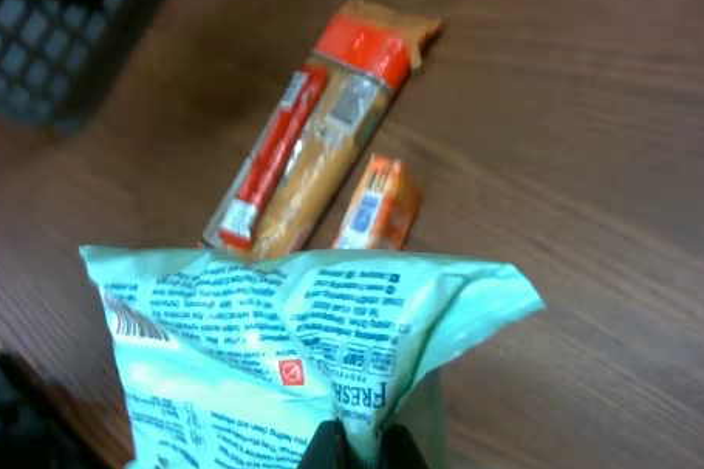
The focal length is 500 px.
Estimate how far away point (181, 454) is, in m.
0.128
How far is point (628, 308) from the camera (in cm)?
30.8
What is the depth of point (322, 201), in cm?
39.0
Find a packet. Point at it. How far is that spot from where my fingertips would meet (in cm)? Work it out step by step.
Where the fingertips would meet: pixel (370, 450), depth ≈ 9.5 cm
Packet: pixel (364, 59), depth ≈ 39.0 cm
Forward = object depth − fingertip depth = 39.0 − 9.5 = 29.5 cm
Right of the fingertips ≈ -0.5 cm
Down from the fingertips ≈ -19.5 cm
Total distance = √(forward² + right² + down²) = √(29.5² + (-0.5)² + (-19.5)²) = 35.4 cm
